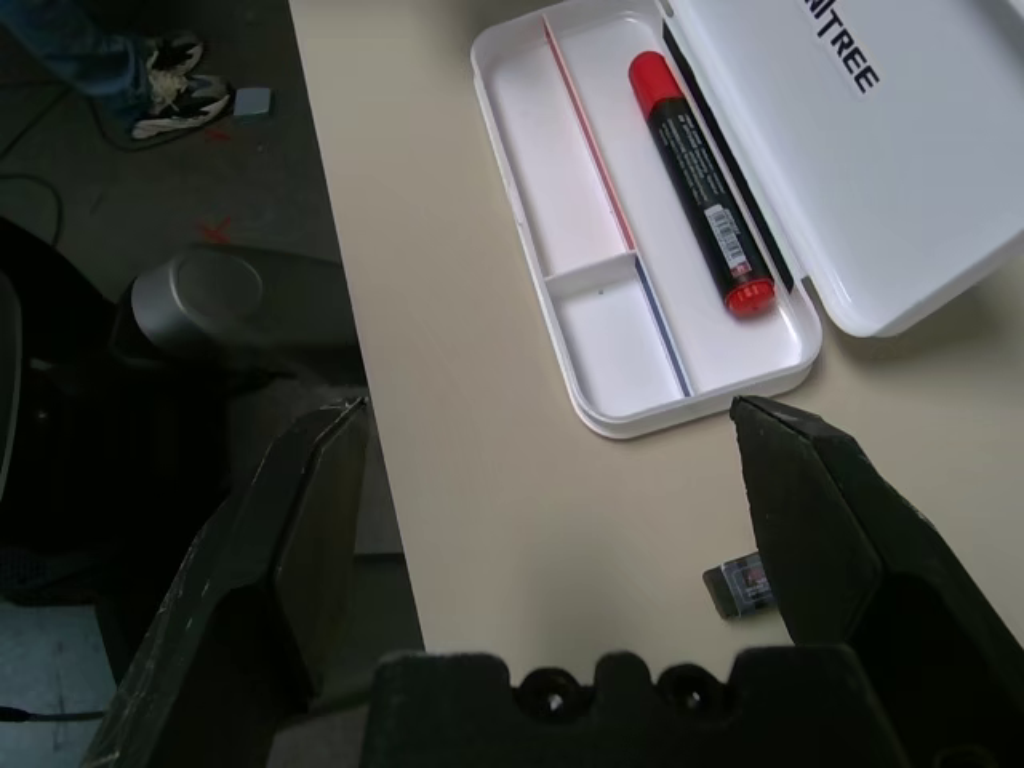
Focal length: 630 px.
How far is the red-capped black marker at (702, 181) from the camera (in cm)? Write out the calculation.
Actual size ≈ 1.7 cm
Edges: (678, 193), (721, 172)
Size in pixels = √((721 - 678)² + (193 - 172)²) = 48 px
Distance = focal length · actual size / size in pixels = 630 · 1.7 / 48 = 22.3 cm
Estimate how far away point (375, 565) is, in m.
0.406
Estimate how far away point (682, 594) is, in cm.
20.3
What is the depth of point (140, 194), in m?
1.422
